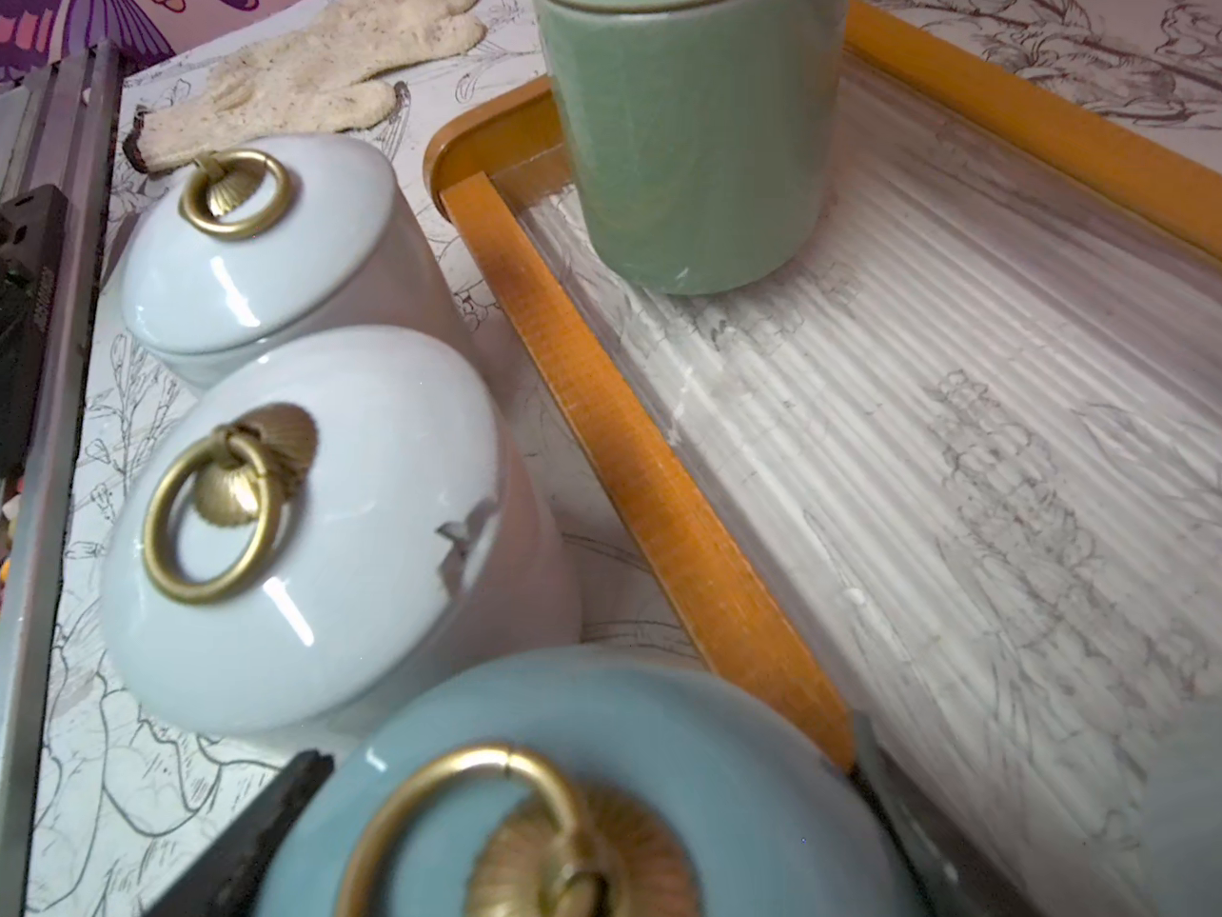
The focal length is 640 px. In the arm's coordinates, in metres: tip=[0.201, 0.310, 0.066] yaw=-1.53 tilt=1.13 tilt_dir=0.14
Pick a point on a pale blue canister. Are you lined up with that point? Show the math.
Pale blue canister: at (439, 853)
Where the gripper would land if lowered vertically: (590, 790)
Offset right in the image ≈ -0.006 m
Offset up in the image ≈ -0.011 m
Image right, in the arm's axes = (cos(yaw), sin(yaw)) = (cos(-1.53), sin(-1.53)) = (0.041, -0.999)
Image up, in the arm's axes = (-sin(yaw), cos(yaw)) = (0.999, 0.041)
Move = offset right · image right + offset up · image up = -0.006 · (0.041, -0.999) + (-0.011) · (0.999, 0.041) = (-0.011, 0.006) m
Target = tip + move = (0.201, 0.310) + (-0.011, 0.006) = (0.190, 0.316) m
Distance to move = √((-0.011)² + 0.006²) = 0.013 m
Lined up (within 0.02 m)? 0.013 < 0.02, so yes
